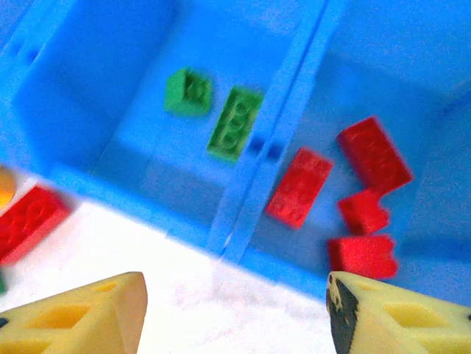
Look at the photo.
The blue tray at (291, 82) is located 11.9 centimeters from the end effector's fingertips.
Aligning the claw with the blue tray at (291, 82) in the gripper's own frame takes 3.2 centimeters to the right and 4.9 centimeters up.
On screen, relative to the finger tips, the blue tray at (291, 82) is higher.
